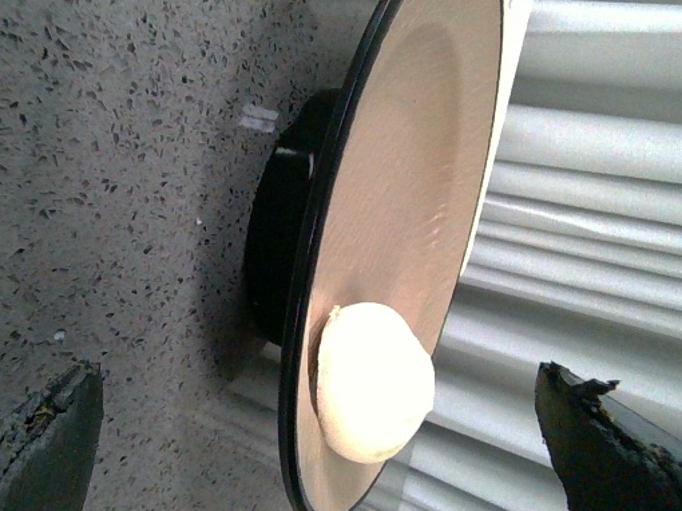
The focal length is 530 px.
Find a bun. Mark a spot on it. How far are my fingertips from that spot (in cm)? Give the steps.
Where the fingertips would meet: pixel (307, 379), depth ≈ 10.0 cm
Bun: pixel (375, 380), depth ≈ 17.6 cm
Ahead = object depth − fingertip depth = 17.6 − 10.0 = 7.6 cm
Right of the fingertips ≈ 2.8 cm
Down from the fingertips ≈ 1.8 cm
Straight-line distance = √(ahead² + right² + down²) = √(7.6² + 2.8² + 1.8²) = 8.3 cm
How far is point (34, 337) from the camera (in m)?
0.115
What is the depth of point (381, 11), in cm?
11.7
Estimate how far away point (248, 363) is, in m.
0.208
